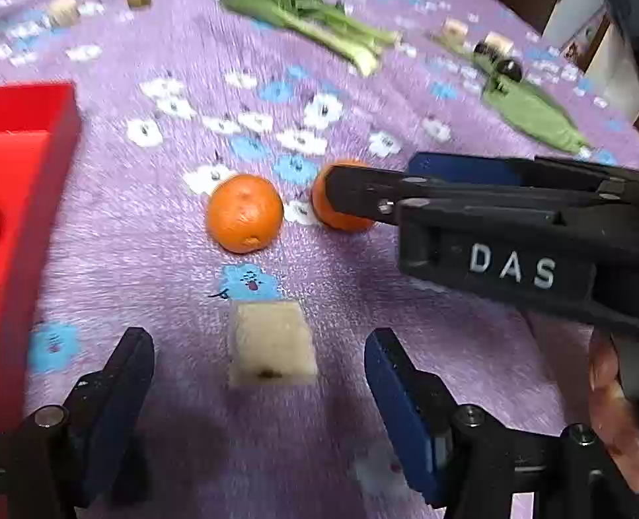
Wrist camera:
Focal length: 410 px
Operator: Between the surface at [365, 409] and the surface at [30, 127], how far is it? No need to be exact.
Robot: 0.22 m.
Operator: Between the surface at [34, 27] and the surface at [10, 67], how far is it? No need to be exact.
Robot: 0.08 m.
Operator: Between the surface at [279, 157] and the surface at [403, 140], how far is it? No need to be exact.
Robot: 0.08 m.
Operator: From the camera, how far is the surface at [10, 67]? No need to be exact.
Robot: 0.22 m.
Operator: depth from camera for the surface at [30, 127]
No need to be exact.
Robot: 0.18 m.
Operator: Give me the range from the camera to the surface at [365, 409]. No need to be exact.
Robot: 0.15 m.
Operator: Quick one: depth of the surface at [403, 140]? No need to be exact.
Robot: 0.24 m.
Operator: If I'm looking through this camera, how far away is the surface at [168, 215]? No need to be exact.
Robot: 0.18 m.
